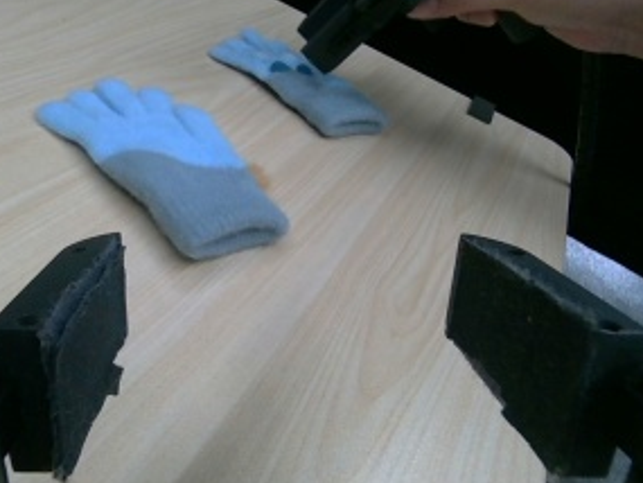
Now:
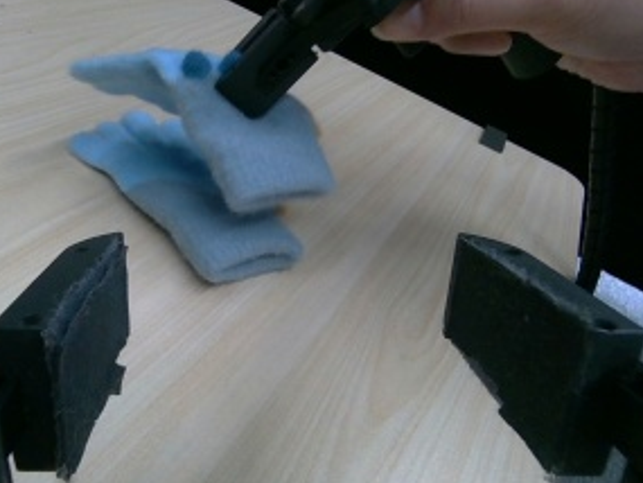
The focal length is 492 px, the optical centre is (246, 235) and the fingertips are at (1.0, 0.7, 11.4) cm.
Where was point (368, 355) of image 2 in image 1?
[358, 332]
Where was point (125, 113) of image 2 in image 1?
[98, 82]
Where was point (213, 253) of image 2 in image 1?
[193, 228]
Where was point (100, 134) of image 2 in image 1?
[71, 103]
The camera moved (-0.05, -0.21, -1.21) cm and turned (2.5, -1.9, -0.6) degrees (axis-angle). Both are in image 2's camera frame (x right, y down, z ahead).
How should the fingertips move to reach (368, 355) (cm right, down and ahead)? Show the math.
In image 1: (358, 332)
Lens distortion: small
With the camera's turn undone = (358, 332) rotated by (-2.5, 1.9, 0.6) degrees = (375, 357)
Parallax in x = 375 - 368 = 7 px, too small to triangulate
Depth: about 21.0 cm
Right of the camera = (x - centre x) * depth / focal length = (368 - 246) * 21.0 / 492 = 5.2 cm
Down from the camera = (y - centre y) * depth / focal length = (355 - 235) * 21.0 / 492 = 5.1 cm
Offset = (right, down, depth) - fingertips = (5.2, 5.1, 21.0) - (1.0, 0.7, 11.4) = (4.2, 4.4, 9.6) cm
Is that point where the fingertips would close? no
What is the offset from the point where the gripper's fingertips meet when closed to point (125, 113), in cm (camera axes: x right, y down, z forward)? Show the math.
In image 1: (98, 82)
Lens distortion: small
With the camera's turn undone = (98, 82) rotated by (-2.5, 1.9, 0.6) degrees = (119, 105)
Parallax in y = 105 - 113 = -8 px, too small to triangulate
Depth: about 28.8 cm
Right of the camera = (x - centre x) * depth / focal length = (125 - 246) * 28.8 / 492 = -7.1 cm
Down from the camera = (y - centre y) * depth / focal length = (113 - 235) * 28.8 / 492 = -7.1 cm
Offset = (right, down, depth) - fingertips = (-7.1, -7.1, 28.8) - (1.0, 0.7, 11.4) = (-8.1, -7.8, 17.4) cm
Is that point where the fingertips would close? no
